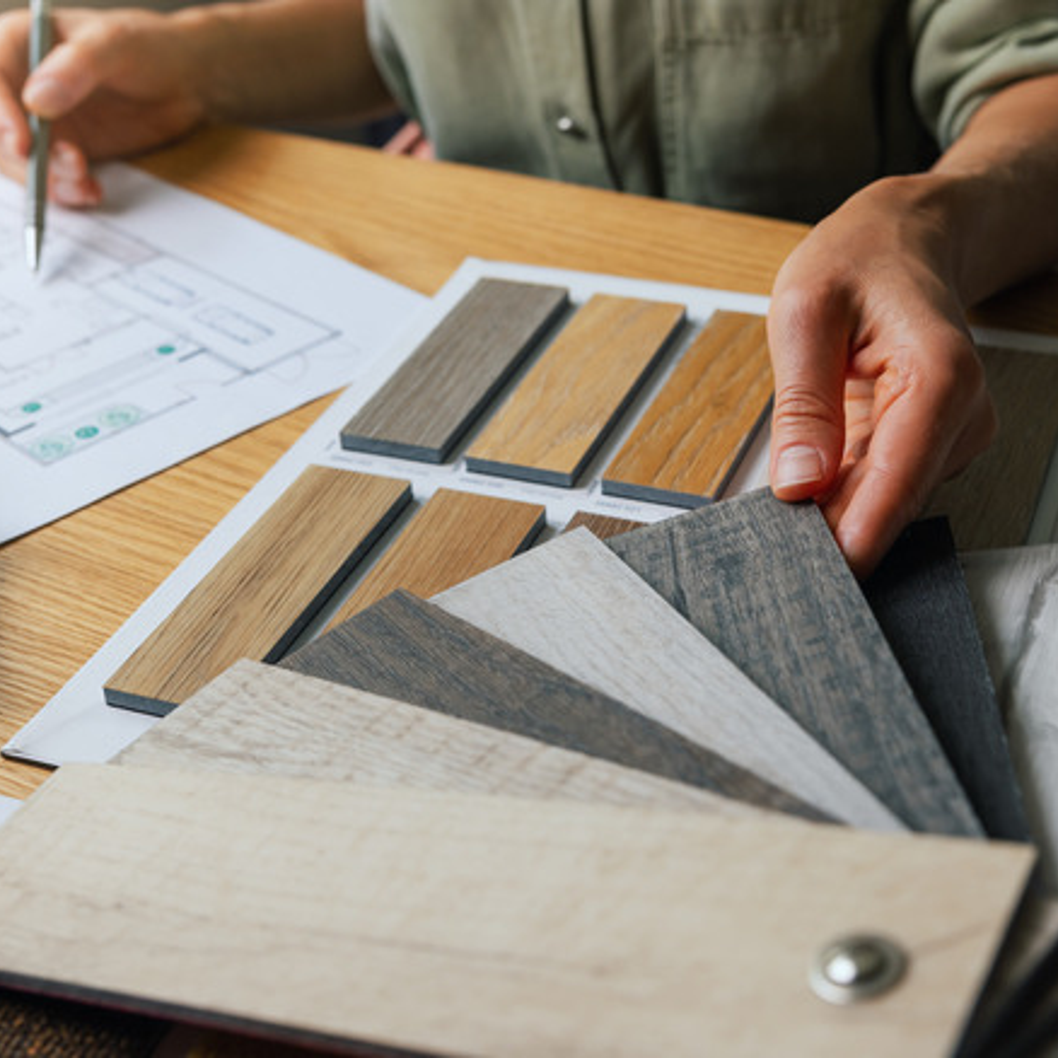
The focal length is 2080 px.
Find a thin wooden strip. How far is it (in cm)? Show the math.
Position in the image: (805, 643)
Edge pixels: (689, 518), (979, 832)
Span in the image = sqrt((979 - 689)**2 + (832 - 518)**2) = 427 px
Actual span ~ 13.5 cm
Distance = focal length * actual span / span in the image = 2080 * 13.5 / 427 = 65.8 cm
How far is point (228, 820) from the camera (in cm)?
59.1
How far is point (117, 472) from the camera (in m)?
0.862
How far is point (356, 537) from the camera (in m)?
0.782
